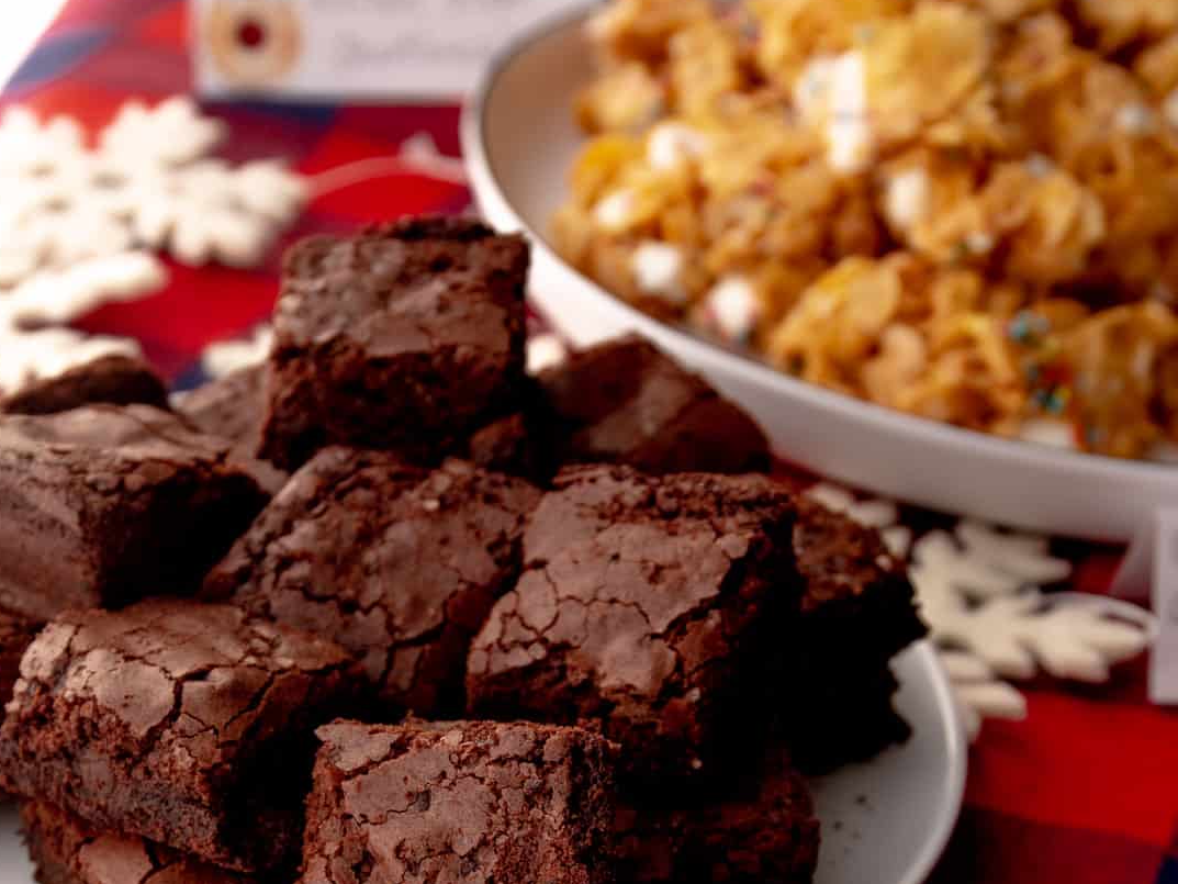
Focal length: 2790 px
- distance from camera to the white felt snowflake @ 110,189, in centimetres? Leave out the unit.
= 63.0
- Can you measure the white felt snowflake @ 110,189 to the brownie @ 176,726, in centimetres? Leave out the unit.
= 27.4
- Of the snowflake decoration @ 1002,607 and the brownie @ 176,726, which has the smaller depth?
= brownie
